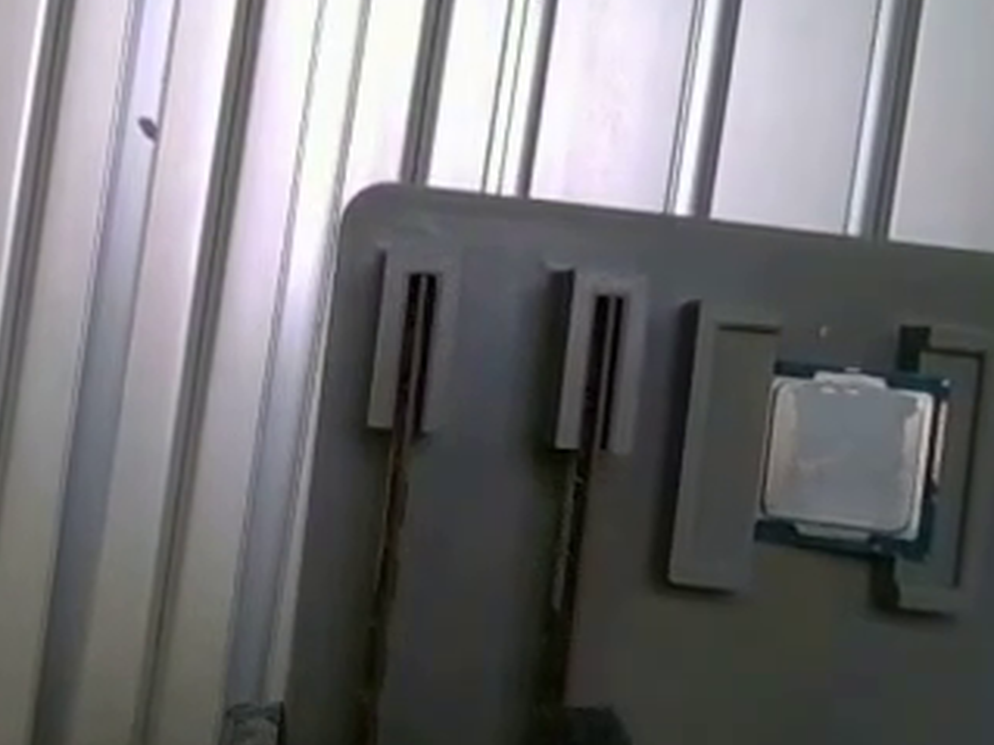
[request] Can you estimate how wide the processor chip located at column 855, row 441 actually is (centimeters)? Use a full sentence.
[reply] The processor chip located at column 855, row 441 is approximately 3.2cm in width.
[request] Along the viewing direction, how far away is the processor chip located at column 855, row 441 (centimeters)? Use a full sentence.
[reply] Relative to the camera, the processor chip located at column 855, row 441 sits at a depth of 24.8cm.
